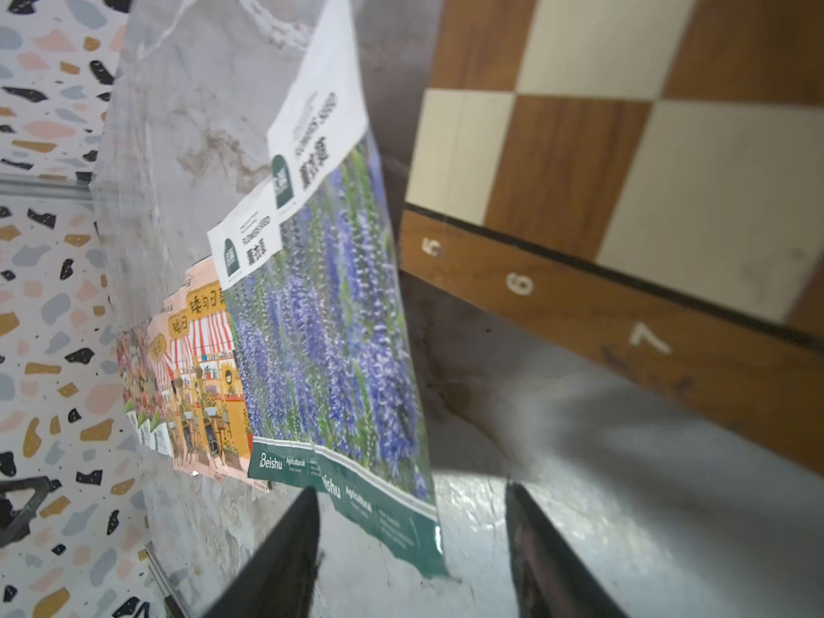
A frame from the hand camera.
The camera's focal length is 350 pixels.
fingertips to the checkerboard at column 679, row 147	9 centimeters
